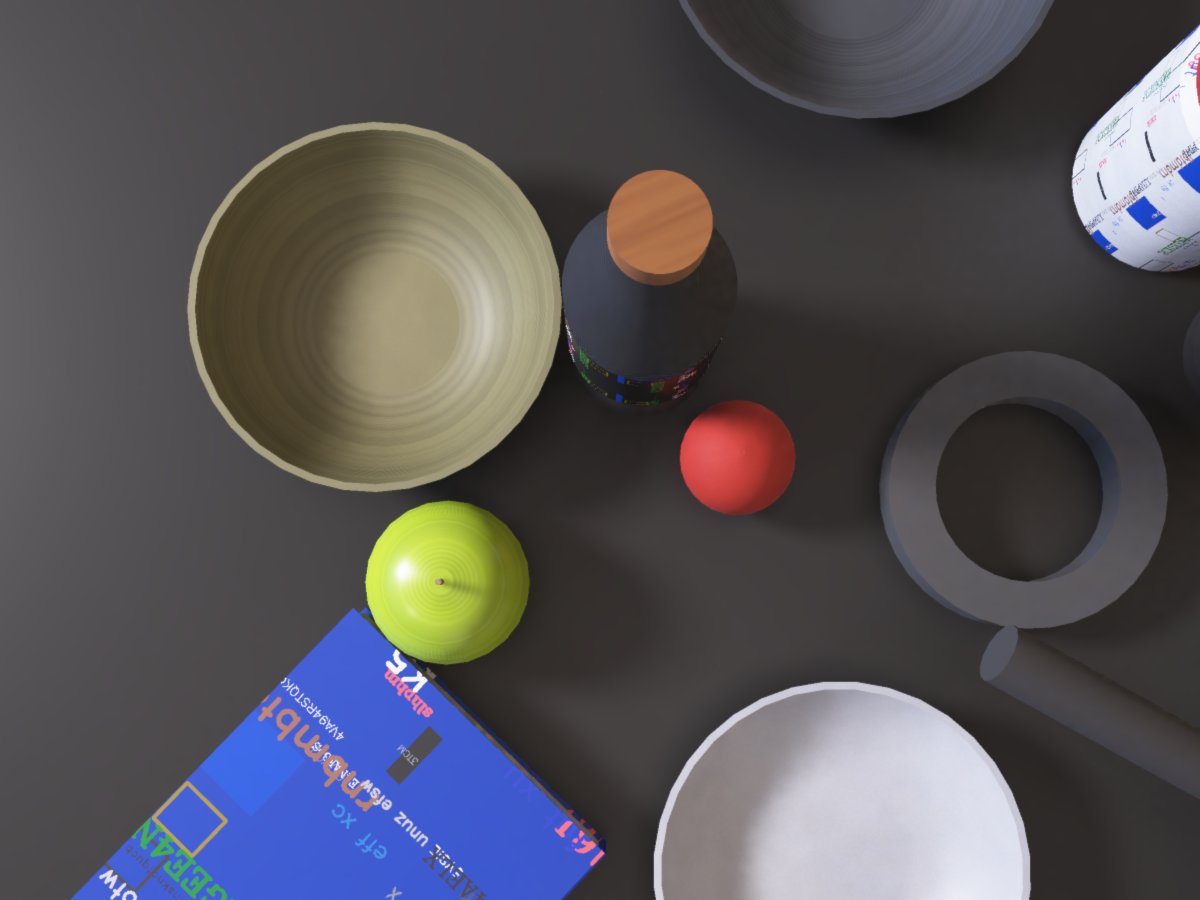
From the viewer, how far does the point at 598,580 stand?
0.67 m

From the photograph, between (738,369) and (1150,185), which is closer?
(1150,185)

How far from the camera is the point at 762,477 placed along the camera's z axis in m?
0.63

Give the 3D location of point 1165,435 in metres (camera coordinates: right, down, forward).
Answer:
(0.240, -0.006, 0.680)

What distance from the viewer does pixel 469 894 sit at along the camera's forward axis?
0.63 meters

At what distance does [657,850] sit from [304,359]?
250 millimetres

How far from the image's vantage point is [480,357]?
0.68m

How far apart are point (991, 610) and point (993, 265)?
149 millimetres

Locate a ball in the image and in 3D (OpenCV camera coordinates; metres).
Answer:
[737, 457], at (0.054, 0.003, 0.632)

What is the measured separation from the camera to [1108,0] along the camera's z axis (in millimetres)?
697

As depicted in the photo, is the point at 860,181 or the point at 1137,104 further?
the point at 860,181

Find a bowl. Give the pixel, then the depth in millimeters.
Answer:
[374,307], 680 millimeters

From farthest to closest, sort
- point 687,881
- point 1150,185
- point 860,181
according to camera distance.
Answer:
point 860,181 > point 687,881 > point 1150,185

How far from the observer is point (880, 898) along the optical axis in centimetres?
65.9

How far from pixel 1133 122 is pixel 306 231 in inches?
13.17

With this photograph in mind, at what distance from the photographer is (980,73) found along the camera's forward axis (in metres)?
0.65

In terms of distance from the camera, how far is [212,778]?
2.075 feet

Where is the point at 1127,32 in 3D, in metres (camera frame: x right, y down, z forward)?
(0.229, -0.182, 0.695)

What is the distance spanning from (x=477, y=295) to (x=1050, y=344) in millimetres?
245
